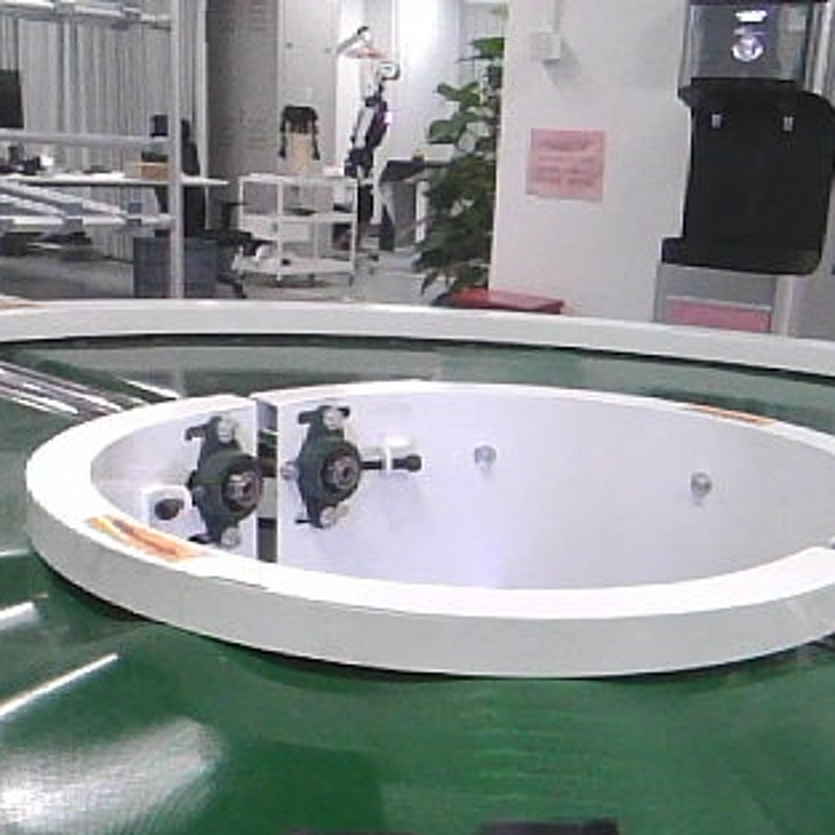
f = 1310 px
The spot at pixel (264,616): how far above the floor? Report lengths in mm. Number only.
23
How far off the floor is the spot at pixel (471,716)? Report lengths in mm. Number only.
0
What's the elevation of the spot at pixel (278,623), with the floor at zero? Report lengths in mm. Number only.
20
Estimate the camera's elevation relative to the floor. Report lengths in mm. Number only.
243
